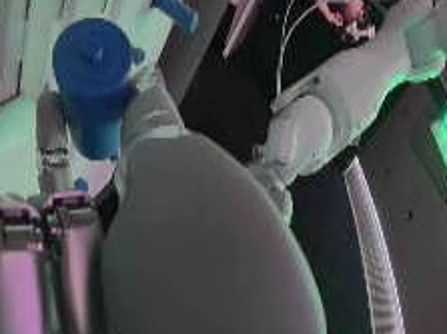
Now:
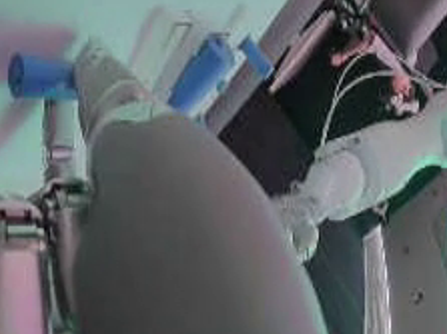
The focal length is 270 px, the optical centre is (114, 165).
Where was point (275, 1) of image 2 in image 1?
out of view
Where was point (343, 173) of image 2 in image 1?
[308, 120]
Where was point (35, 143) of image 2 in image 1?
out of view
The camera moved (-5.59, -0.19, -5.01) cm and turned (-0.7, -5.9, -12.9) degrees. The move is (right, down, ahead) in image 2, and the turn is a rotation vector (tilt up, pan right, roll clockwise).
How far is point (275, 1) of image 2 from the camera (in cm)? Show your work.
Match in image 1: out of view, so can't triangulate
Depth ~ 26.6 cm
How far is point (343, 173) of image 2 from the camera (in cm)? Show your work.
Match in image 1: (308, 120)
Lens distortion: too large to triangulate
Depth ~ 33.6 cm
